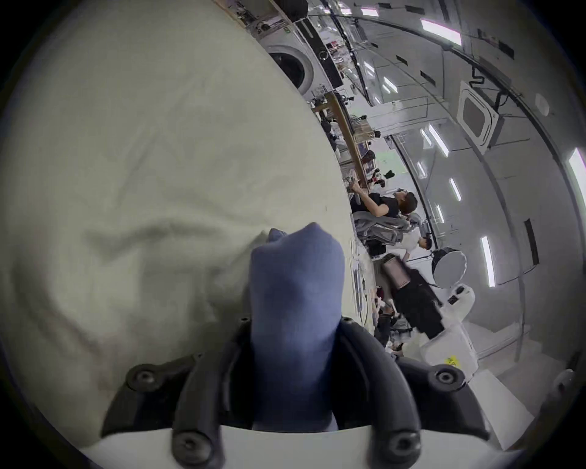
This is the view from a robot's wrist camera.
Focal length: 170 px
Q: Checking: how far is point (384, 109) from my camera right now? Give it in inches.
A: It's about 185.9 in away.
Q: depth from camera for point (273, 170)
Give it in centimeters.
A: Maybe 21.8 cm.
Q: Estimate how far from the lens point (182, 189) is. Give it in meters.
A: About 0.096 m from the camera.
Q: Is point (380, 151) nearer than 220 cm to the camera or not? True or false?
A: false
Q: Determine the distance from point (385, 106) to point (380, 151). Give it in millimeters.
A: Around 2233 mm.
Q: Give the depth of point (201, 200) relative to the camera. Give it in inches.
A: 4.3 in or so.
